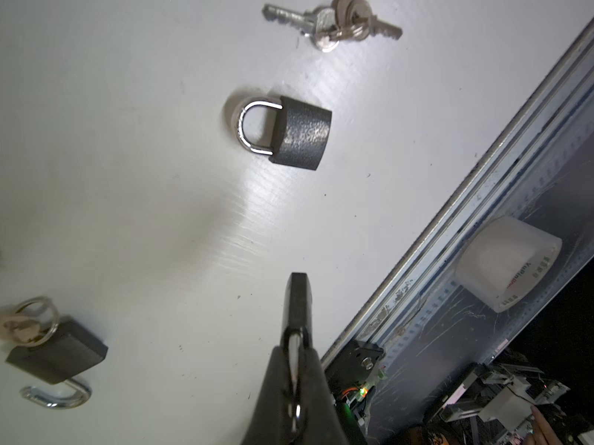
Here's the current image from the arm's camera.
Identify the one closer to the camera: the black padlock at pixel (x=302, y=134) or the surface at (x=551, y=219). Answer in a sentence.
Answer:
Of the two, the black padlock at pixel (x=302, y=134) and the surface at (x=551, y=219), the one nearest the camera is the black padlock at pixel (x=302, y=134).
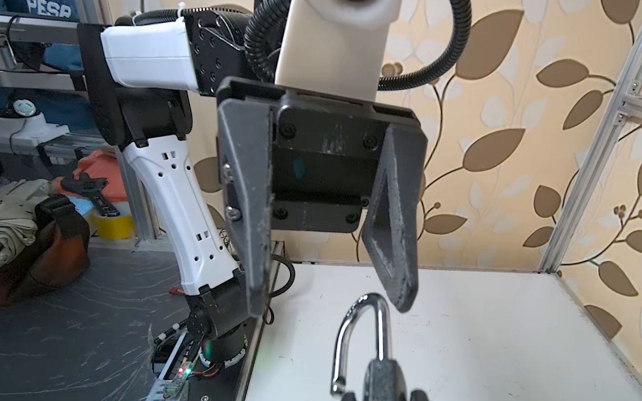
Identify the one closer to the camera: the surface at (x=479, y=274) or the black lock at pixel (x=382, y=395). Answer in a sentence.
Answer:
Of the two, the surface at (x=479, y=274) and the black lock at pixel (x=382, y=395), the one nearest the camera is the black lock at pixel (x=382, y=395).
